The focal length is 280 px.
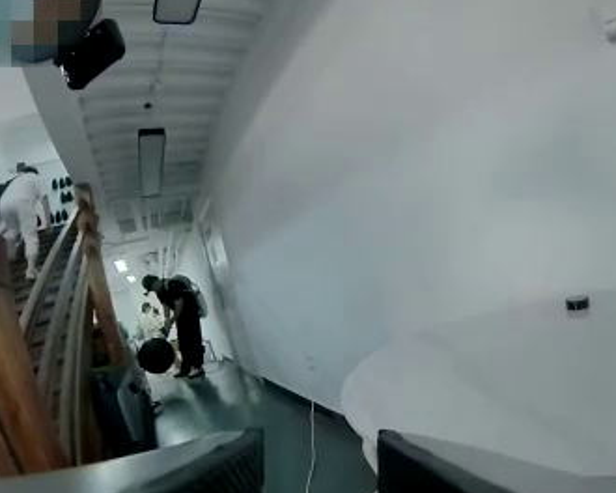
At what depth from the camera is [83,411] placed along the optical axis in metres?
1.075

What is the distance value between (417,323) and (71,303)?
1.864 meters

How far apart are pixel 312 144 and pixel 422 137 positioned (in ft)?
2.030

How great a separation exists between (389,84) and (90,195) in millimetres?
2740

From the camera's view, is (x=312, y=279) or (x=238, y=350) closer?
(x=312, y=279)

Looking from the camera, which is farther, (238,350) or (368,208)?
(238,350)

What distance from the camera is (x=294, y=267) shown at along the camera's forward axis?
169.3cm

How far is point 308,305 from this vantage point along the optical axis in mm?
1619

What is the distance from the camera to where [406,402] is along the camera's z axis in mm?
344

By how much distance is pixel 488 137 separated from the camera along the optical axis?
669 mm

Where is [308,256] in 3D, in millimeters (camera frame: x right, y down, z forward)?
(5, 55, 1535)

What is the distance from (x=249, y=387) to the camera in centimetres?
271.2

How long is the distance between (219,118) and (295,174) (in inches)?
55.38

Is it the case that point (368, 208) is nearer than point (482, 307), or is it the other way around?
point (482, 307)

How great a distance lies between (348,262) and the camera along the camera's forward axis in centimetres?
125.4

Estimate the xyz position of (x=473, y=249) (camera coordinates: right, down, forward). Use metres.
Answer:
(0.477, -0.003, 0.749)

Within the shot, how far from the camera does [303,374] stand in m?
1.864

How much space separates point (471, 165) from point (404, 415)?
694mm

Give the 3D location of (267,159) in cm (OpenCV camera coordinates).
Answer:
(-25.1, -54.9, 176.9)

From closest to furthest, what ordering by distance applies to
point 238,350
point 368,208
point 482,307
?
point 482,307 → point 368,208 → point 238,350

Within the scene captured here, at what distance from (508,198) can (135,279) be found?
4730mm

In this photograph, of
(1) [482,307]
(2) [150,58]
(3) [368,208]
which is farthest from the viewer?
(2) [150,58]

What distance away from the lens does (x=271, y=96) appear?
1.603 meters
